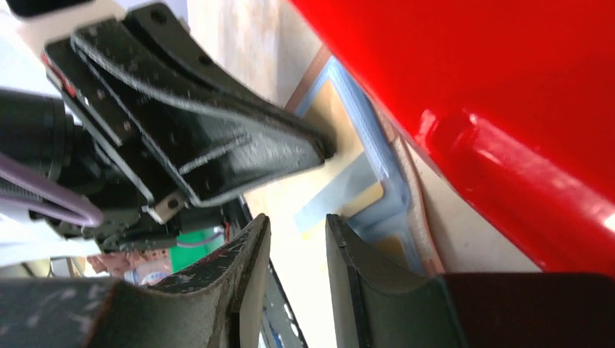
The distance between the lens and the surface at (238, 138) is 14.5 centimetres.
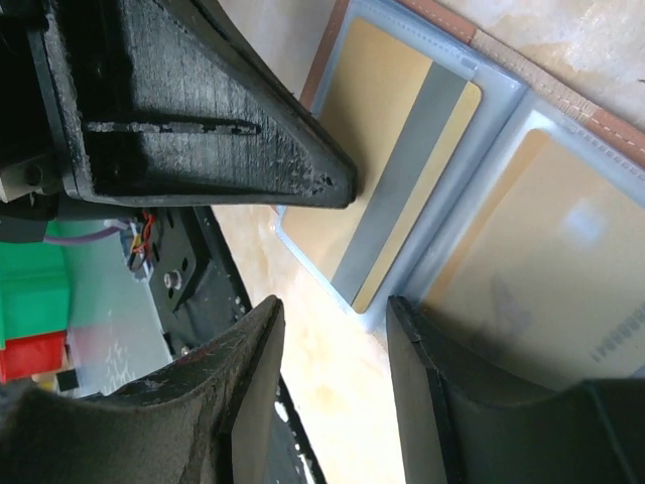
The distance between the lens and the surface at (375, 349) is 16.6 centimetres.
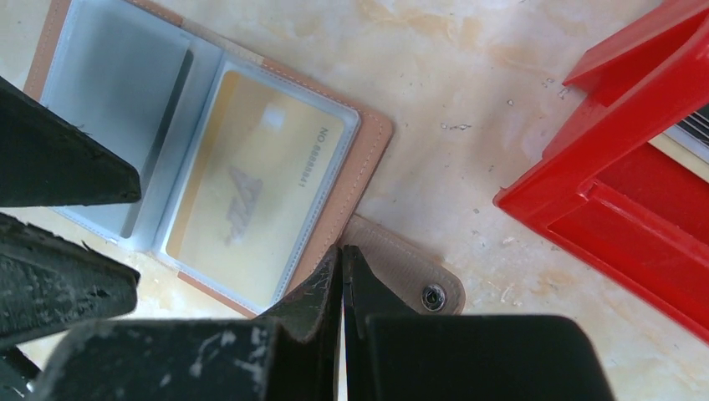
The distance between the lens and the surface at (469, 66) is 13.8 centimetres.
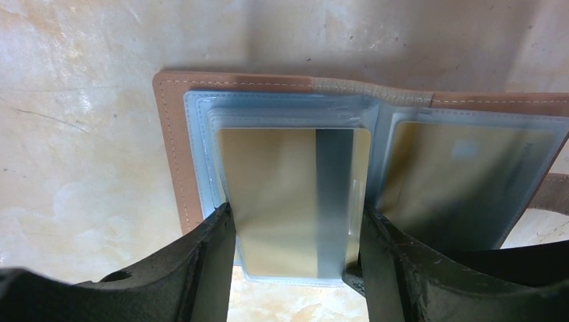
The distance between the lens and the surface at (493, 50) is 13.8 centimetres.
